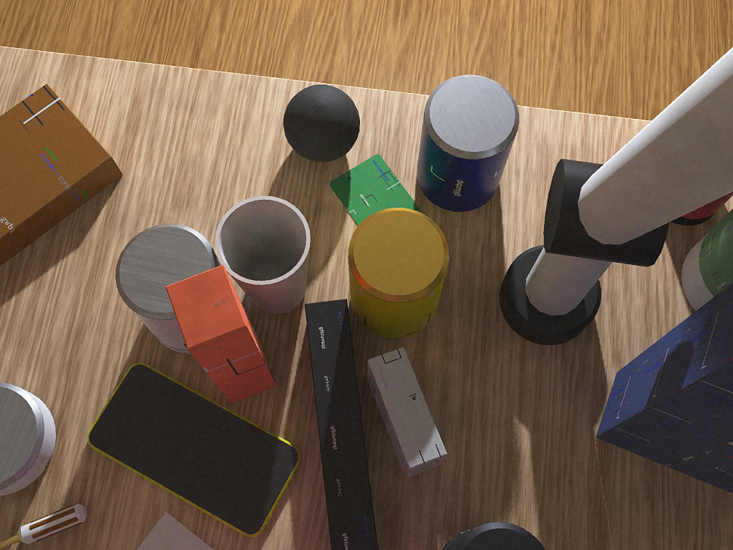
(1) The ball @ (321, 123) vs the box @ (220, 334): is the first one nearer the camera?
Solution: no
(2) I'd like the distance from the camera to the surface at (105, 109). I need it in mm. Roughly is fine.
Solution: 777
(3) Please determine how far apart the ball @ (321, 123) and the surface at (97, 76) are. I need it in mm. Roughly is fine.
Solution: 238
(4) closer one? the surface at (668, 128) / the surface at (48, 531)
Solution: surface at (668, 128)
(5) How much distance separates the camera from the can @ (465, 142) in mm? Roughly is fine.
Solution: 643
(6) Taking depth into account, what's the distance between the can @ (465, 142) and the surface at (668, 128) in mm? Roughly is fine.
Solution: 311
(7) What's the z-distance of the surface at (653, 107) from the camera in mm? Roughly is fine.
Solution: 1584
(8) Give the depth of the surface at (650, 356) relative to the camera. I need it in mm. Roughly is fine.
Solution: 602
